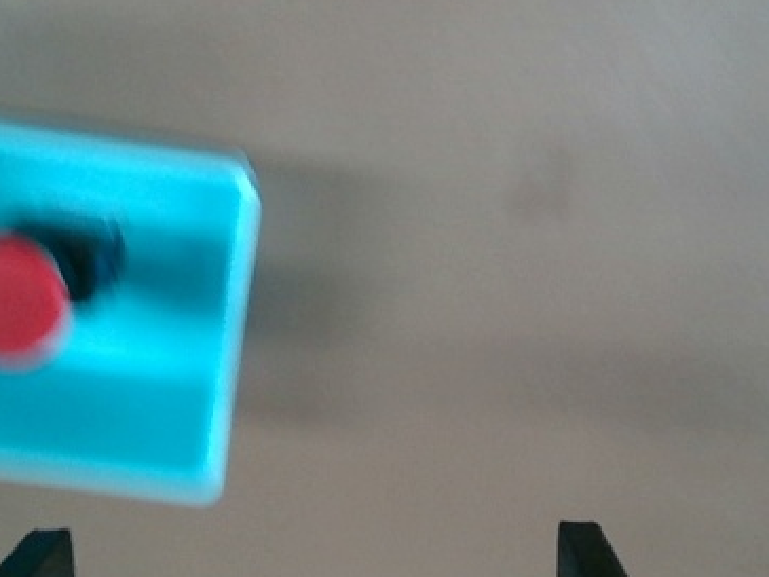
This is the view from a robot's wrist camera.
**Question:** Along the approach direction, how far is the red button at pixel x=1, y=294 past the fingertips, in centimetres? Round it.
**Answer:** 8 centimetres

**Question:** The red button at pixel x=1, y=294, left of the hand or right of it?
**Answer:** left

